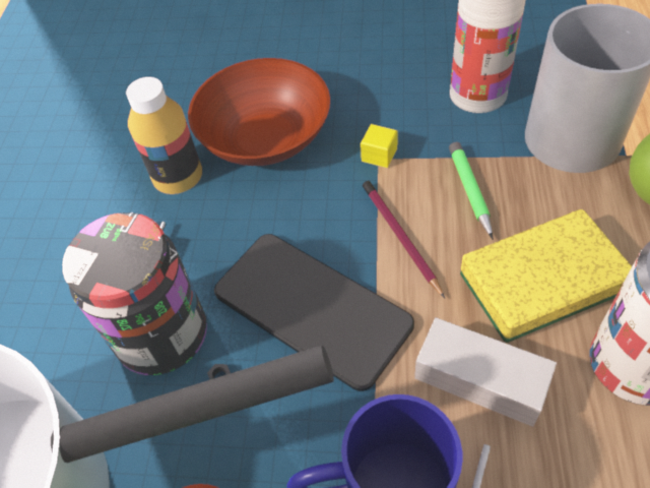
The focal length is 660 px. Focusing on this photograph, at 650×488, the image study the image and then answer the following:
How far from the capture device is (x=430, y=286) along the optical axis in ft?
1.772

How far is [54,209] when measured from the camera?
62.0cm

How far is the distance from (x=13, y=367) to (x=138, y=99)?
231 millimetres

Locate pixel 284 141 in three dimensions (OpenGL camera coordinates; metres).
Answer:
(-0.039, 0.099, -0.642)

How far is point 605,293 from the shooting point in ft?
1.657

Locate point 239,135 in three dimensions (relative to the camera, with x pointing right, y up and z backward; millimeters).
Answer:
(-85, 106, -651)

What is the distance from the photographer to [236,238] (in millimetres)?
584

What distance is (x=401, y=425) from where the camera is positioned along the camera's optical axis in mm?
434

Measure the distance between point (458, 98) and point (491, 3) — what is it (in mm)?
110

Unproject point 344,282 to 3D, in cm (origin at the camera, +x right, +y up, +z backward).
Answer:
(1.6, -3.1, -53.9)

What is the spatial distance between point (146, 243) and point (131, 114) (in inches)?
6.63

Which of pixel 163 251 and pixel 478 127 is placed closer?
pixel 163 251

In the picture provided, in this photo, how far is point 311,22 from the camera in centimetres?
75.1

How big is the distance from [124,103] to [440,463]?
1.592 feet

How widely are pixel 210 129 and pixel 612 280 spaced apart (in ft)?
1.244

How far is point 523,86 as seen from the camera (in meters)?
0.665

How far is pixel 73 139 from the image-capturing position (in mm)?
673

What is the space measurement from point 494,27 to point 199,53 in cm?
33.0

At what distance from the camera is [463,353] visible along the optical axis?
47.0 centimetres
